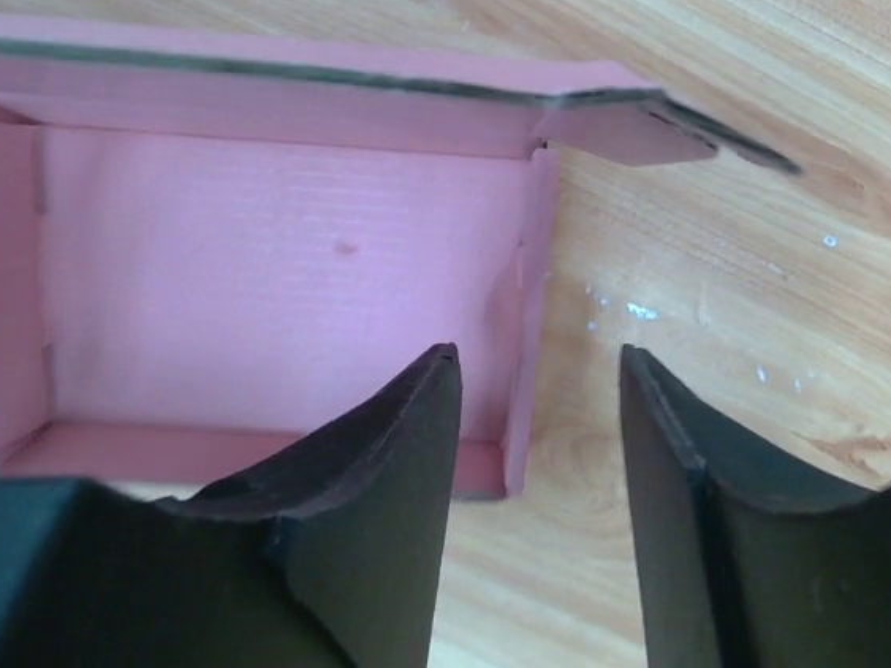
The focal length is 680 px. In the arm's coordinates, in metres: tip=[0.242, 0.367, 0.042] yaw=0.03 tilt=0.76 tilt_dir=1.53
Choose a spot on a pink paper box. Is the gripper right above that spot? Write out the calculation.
Pink paper box: at (252, 208)
Spot straight below the gripper: (512, 340)
Gap right in the picture ≈ -0.065 m
Gap up in the picture ≈ 0.034 m
Picture right, in the arm's axes = (cos(yaw), sin(yaw)) = (cos(0.03), sin(0.03)) = (1.000, 0.030)
Picture up, in the arm's axes = (-sin(yaw), cos(yaw)) = (-0.030, 1.000)
Move = gap right * picture right + gap up * picture up = -0.065 * (1.000, 0.030) + 0.034 * (-0.030, 1.000) = (-0.066, 0.032) m
Target = tip + move = (0.242, 0.367) + (-0.066, 0.032) = (0.176, 0.399) m
Distance to move = sqrt((-0.066)^2 + 0.032^2) = 0.073 m
Lined up (within 0.02 m)? 0.073 >= 0.02, so no
